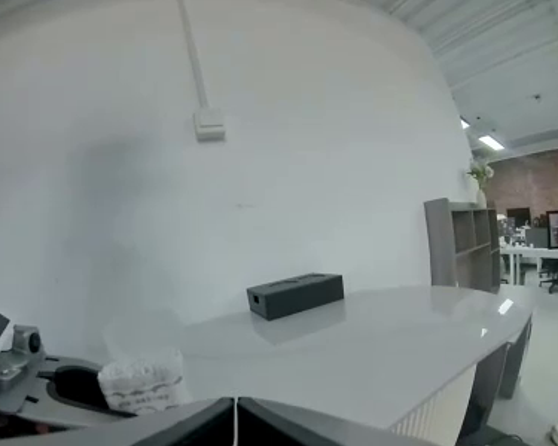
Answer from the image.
Question: Give the 3D distance separating the spot at (155, 225) and the spot at (299, 217).
Answer: 451mm

Question: Depth reading at the spot at (270, 418)?
Answer: 63mm

Question: What depth would a depth sensor at the camera report for the spot at (296, 296)?
Answer: 553mm

